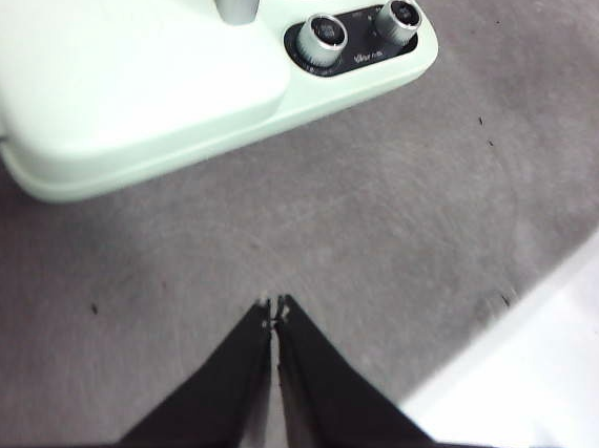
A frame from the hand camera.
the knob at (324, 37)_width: 3.3 centimeters
